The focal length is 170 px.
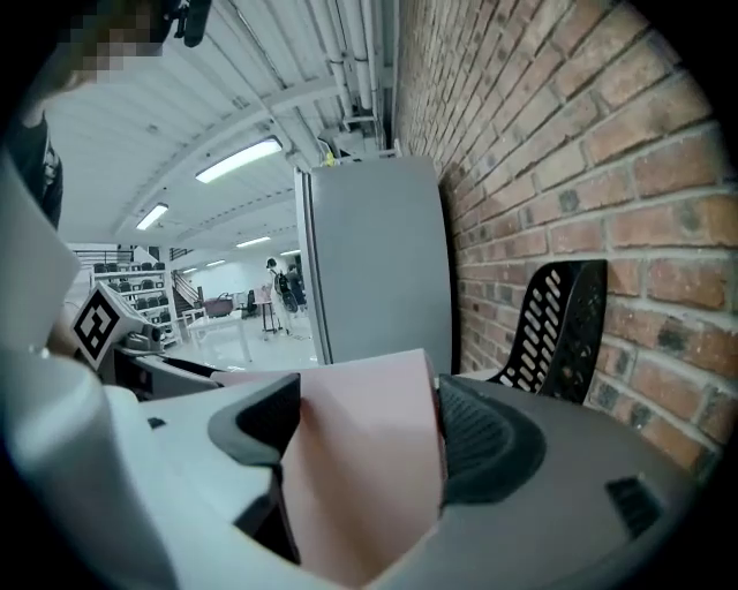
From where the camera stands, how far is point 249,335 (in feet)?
11.258

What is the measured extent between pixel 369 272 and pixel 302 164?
2617 mm

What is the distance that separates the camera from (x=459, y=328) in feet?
2.293

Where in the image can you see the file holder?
(565,328)

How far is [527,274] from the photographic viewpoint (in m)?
0.300

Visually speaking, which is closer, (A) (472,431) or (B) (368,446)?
(A) (472,431)

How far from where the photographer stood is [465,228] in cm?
55.2

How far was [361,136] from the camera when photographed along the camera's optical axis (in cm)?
144.9

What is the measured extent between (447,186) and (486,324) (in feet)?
1.833

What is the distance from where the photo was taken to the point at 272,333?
356.1 centimetres

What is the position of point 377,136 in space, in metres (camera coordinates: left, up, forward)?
(-0.099, 1.607, 1.420)

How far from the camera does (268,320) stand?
388.8cm

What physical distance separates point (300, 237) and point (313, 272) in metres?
0.142

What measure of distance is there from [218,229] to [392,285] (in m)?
4.998

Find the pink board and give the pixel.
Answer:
(363, 462)

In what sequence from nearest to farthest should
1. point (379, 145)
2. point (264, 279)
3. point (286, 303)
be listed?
point (379, 145) < point (286, 303) < point (264, 279)

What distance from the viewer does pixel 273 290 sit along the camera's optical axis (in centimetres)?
314.6

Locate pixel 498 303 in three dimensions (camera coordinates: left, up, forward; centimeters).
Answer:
(-36.4, -2.8, 41.8)

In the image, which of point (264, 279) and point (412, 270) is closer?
point (412, 270)
